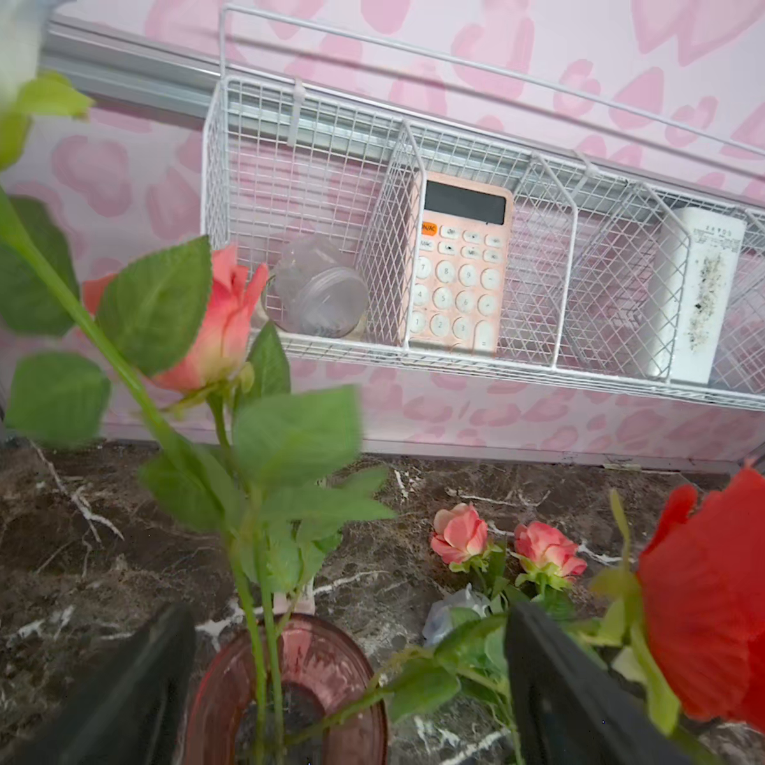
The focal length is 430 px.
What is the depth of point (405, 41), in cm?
30.6
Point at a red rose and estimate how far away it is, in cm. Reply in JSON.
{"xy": [764, 604], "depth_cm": 10.9}
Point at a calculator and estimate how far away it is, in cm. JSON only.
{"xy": [458, 261], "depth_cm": 32.2}
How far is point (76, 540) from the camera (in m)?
0.443
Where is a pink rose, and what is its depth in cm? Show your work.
Location: (458, 540)
Edge pixels: (432, 548), (481, 519)
Apparent size = √((481 − 432)² + (548 − 519)²) = 57 px
Physical size ≈ 6.6 cm
Depth = focal length × physical size ÷ apparent size = 430 × 6.6 ÷ 57 = 49.8 cm
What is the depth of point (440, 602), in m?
0.471
